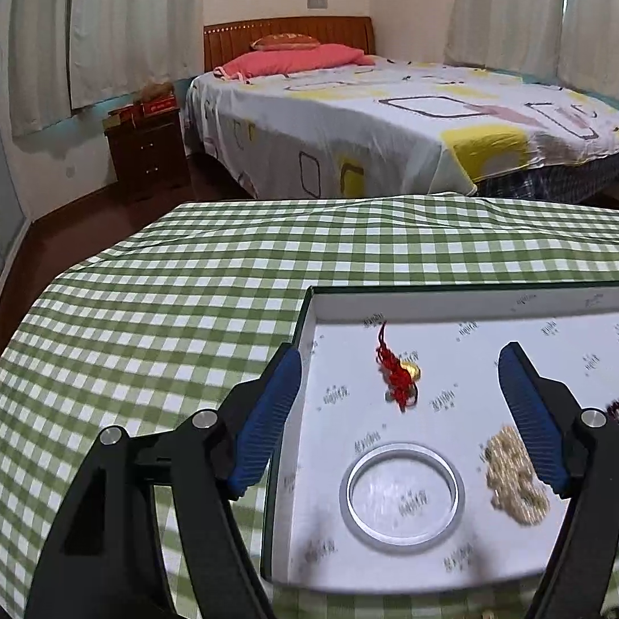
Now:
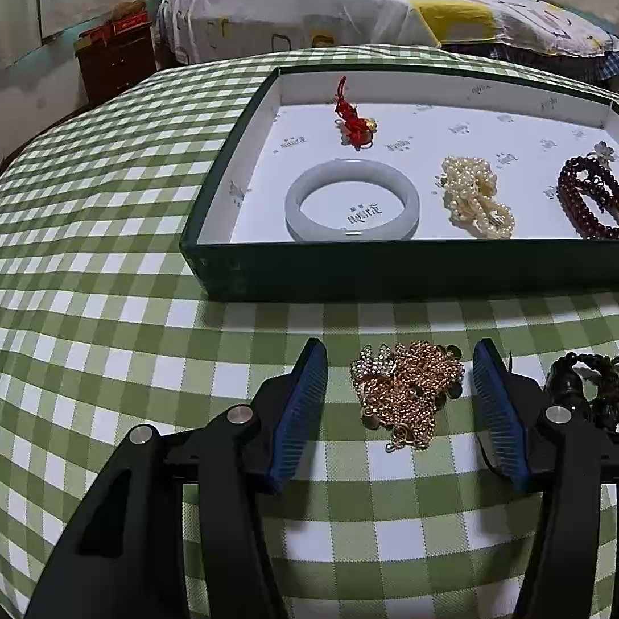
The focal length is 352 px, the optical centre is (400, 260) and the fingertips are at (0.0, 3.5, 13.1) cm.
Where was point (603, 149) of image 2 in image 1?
out of view
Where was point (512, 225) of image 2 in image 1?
[546, 504]
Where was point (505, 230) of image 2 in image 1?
[538, 511]
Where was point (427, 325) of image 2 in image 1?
[466, 605]
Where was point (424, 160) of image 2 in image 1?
[468, 423]
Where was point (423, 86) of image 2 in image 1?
[465, 304]
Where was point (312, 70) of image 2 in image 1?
[345, 291]
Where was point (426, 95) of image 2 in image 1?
[470, 312]
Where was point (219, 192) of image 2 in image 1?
[278, 494]
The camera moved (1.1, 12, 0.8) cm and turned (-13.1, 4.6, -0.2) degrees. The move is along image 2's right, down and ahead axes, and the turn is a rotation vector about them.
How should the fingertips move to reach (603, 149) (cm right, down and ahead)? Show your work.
Same point in image 1: out of view, so can't triangulate
Depth ≈ 24.6 cm
Right of the camera ≈ 16.8 cm
Down from the camera ≈ -9.2 cm
From the fingertips = (right, down, depth) - fingertips = (16.8, -9.2, 24.6) - (0.0, 3.5, 13.1) = (16.8, -12.7, 11.5) cm
If I closed now, would that point be between the fingertips? no
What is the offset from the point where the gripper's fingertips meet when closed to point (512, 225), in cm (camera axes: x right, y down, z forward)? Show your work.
Same point in image 1: (546, 504)
Lens distortion: too large to triangulate
Depth ≈ 17.6 cm
Right of the camera ≈ 5.8 cm
Down from the camera ≈ -1.8 cm
From the fingertips = (right, down, depth) - fingertips = (5.8, -1.8, 17.6) - (0.0, 3.5, 13.1) = (5.8, -5.3, 4.5) cm
If I closed now, would that point be between the fingertips? no
